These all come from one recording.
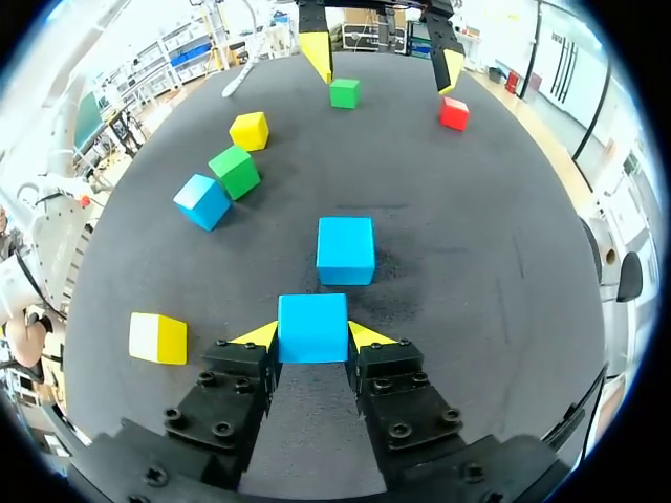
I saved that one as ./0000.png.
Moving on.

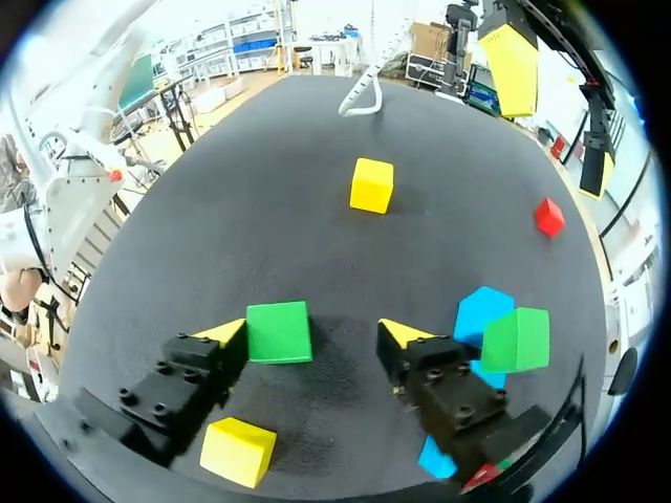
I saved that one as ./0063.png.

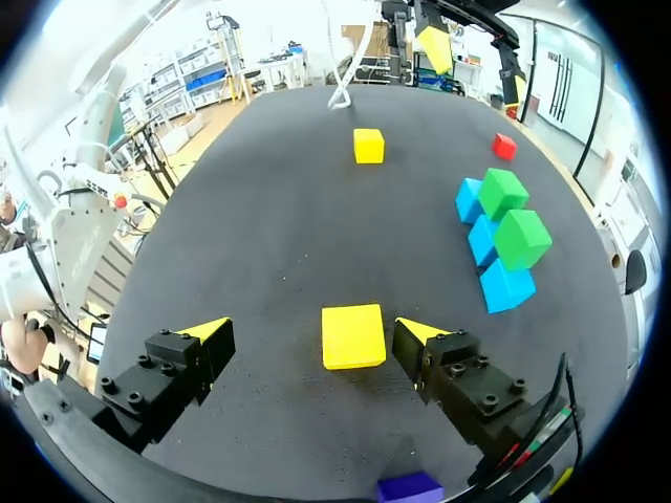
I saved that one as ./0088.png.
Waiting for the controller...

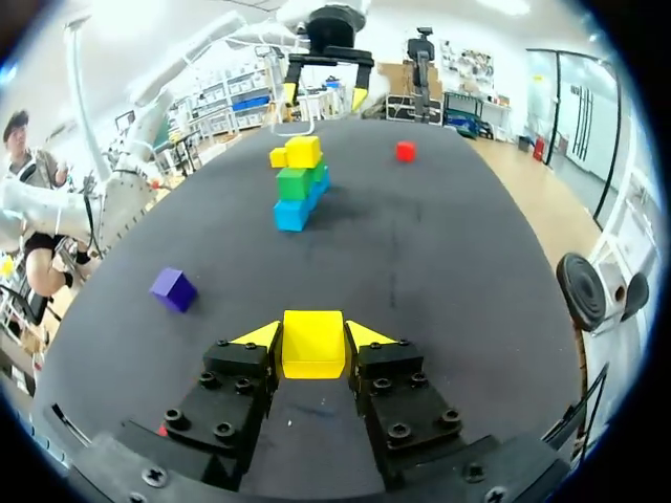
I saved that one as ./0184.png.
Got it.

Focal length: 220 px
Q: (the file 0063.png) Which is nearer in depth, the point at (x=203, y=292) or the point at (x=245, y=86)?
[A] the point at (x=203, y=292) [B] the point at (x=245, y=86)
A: A
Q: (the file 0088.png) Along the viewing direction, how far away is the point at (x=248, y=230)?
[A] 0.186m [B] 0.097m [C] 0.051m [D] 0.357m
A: A
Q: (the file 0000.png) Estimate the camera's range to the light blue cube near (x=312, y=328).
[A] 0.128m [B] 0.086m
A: B
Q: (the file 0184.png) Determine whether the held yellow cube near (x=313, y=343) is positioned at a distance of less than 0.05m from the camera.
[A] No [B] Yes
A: A
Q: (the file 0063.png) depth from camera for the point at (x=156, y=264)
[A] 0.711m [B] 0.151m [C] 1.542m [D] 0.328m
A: B
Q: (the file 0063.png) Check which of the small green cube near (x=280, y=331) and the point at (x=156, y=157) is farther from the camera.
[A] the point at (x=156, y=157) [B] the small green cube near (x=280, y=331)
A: A
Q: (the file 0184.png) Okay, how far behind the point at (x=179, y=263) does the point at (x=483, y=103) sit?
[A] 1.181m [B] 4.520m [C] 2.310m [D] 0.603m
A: C
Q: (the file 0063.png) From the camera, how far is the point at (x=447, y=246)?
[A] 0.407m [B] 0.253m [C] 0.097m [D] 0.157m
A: D
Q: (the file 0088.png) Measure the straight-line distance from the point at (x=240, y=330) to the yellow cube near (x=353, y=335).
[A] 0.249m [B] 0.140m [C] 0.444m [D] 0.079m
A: D
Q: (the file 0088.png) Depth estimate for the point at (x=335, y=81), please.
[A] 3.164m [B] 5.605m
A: A
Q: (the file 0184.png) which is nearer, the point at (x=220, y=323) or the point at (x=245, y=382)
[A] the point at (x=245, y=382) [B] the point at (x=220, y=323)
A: A
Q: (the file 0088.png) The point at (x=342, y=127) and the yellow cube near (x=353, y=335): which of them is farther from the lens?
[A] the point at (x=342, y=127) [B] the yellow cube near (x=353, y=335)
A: A
